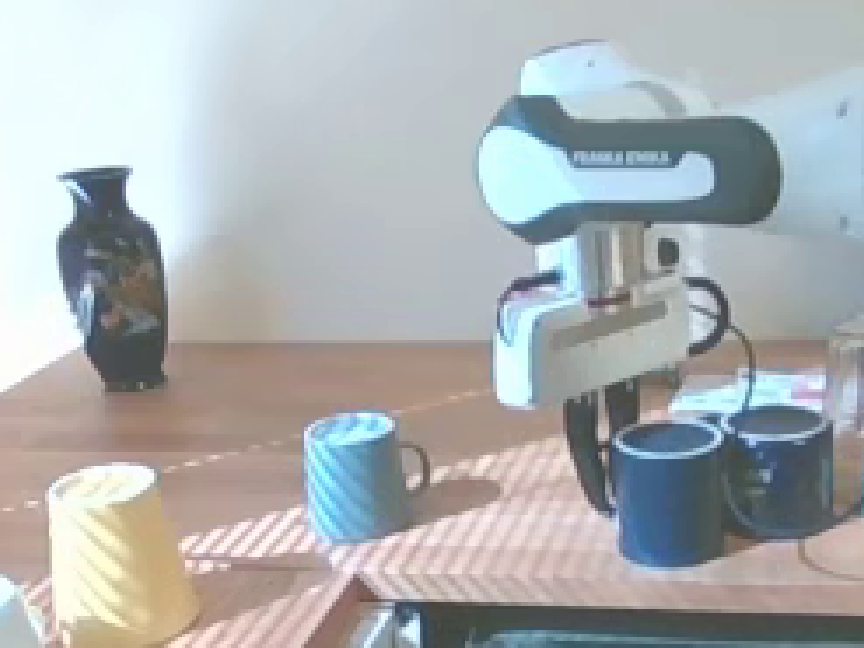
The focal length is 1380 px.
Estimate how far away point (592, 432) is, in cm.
109.1
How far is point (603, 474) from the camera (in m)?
1.107
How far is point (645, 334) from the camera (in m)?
1.109
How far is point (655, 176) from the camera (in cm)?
82.1
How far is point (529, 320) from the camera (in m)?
1.015
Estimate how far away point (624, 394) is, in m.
1.111
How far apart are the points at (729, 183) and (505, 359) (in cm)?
28.4
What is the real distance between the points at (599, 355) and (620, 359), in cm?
2.5
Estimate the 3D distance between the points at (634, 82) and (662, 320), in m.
0.218
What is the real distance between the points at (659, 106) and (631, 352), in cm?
22.1
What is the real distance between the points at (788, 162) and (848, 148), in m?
0.035
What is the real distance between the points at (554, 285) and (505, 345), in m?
0.064
